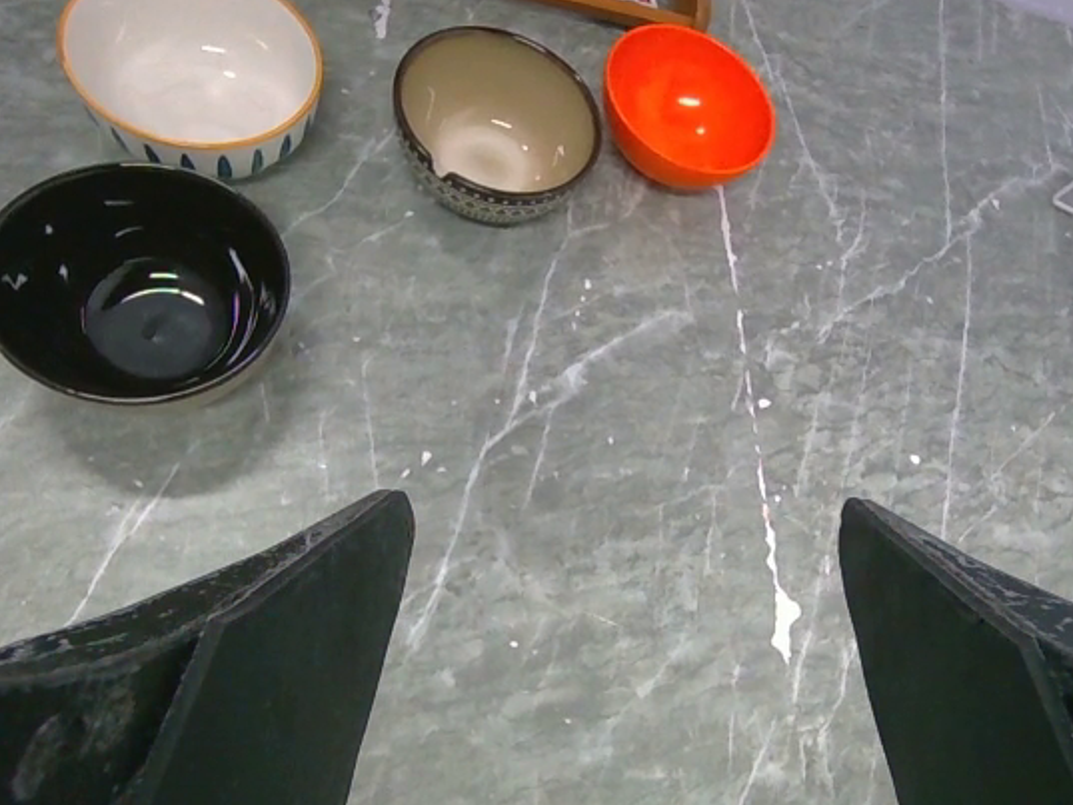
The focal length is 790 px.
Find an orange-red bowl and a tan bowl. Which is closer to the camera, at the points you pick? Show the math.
Orange-red bowl: at (686, 104), depth ≈ 51.0 cm
Tan bowl: at (496, 118), depth ≈ 45.8 cm
Depths: 45.8 < 51.0
Answer: tan bowl
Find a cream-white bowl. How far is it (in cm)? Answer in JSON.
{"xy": [194, 64], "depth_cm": 40.4}
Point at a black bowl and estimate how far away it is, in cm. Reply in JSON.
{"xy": [140, 278], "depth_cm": 35.4}
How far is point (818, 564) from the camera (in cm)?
45.0
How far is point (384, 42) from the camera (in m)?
0.475
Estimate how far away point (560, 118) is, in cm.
45.0
